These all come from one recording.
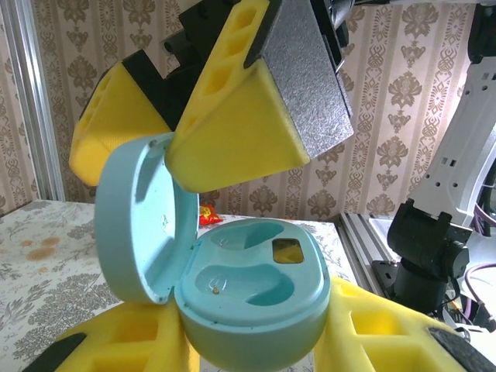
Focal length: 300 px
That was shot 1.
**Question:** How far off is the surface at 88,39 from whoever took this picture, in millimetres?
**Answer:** 648

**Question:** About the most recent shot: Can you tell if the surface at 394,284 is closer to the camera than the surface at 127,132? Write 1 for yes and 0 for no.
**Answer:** 0

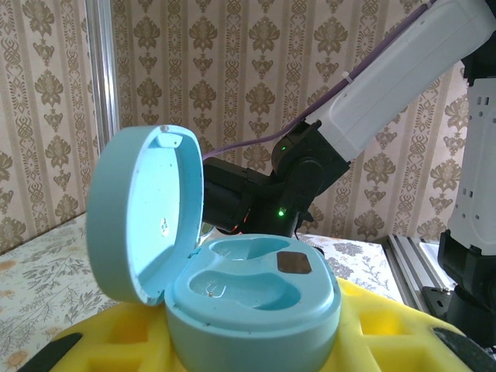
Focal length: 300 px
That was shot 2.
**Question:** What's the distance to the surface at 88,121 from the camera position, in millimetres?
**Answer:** 744

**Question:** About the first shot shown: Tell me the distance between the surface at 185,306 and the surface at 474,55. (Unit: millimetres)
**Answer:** 446

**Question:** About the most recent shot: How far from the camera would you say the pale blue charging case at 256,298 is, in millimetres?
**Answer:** 69

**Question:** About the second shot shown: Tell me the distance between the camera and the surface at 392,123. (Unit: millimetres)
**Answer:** 646

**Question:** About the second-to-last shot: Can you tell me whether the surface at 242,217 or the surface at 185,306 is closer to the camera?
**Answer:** surface at 185,306

